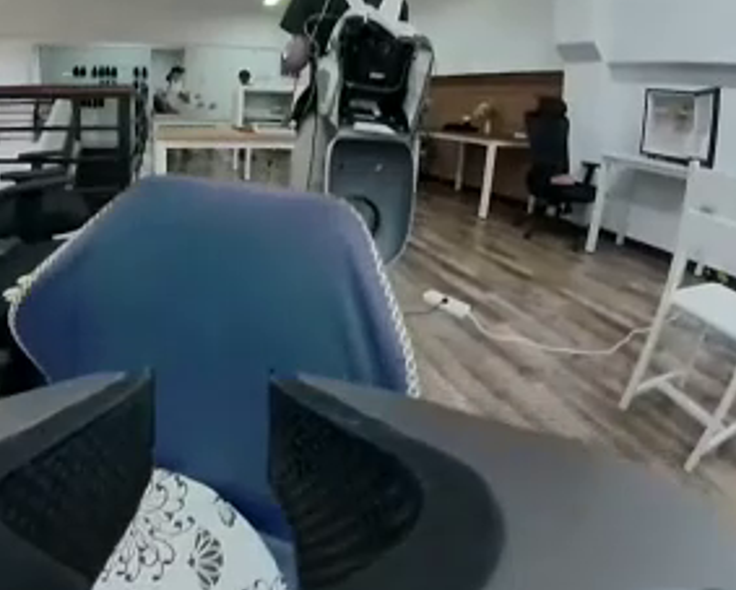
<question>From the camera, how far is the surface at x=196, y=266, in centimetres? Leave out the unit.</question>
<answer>36.0</answer>
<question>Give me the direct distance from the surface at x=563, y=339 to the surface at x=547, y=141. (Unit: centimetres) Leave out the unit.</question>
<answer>199.8</answer>
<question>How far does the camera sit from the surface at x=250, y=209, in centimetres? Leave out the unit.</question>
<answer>35.9</answer>
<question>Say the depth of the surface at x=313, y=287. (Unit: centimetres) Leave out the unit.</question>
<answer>35.8</answer>
